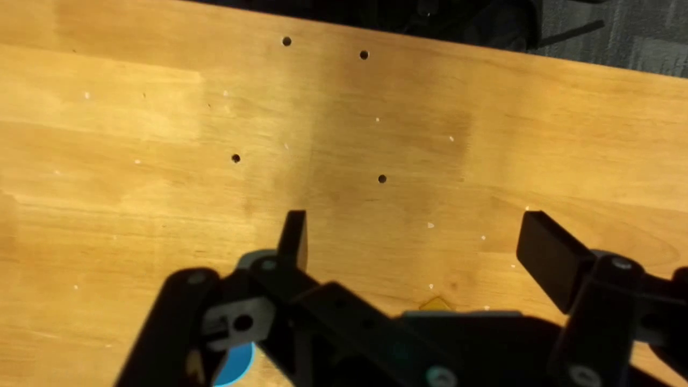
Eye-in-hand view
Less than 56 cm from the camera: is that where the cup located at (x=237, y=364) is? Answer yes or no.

Yes

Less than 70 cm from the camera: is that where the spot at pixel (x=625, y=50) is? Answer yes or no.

No

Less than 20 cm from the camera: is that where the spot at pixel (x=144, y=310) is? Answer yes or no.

No

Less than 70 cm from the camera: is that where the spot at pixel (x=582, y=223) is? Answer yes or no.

Yes

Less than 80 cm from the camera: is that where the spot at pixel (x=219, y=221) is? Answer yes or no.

Yes

